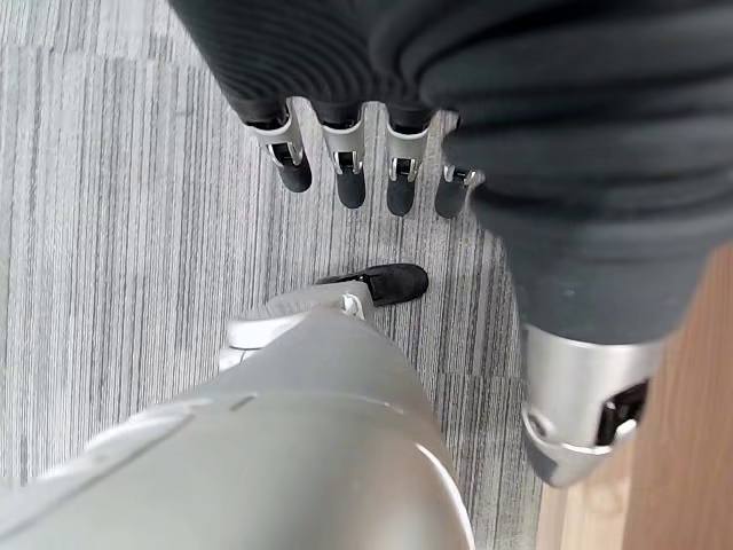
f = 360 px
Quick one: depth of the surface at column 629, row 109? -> The depth is 4 centimetres.
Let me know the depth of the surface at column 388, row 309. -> 58 centimetres.
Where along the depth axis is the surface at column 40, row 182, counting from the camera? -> 52 centimetres.
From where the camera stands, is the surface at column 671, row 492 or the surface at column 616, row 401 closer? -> The closer one is the surface at column 616, row 401.
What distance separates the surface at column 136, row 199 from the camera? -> Roughly 53 centimetres.
